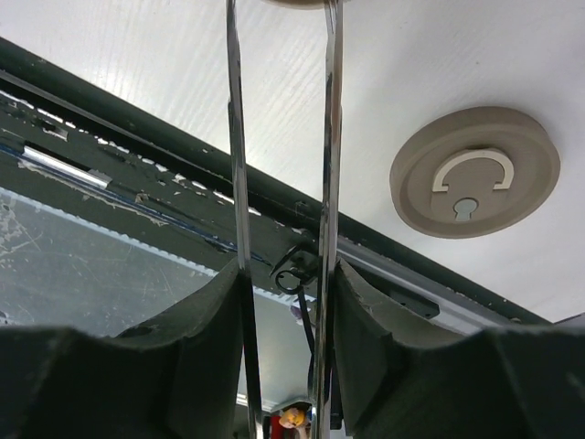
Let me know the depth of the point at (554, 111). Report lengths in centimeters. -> 23 cm.
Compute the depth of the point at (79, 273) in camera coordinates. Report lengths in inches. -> 17 in.
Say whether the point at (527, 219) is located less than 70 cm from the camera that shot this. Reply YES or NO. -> YES.
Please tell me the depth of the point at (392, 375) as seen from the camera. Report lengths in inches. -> 2 in.
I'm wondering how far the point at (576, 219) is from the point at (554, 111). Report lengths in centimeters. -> 12 cm.
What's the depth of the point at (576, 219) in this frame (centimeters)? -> 30 cm.
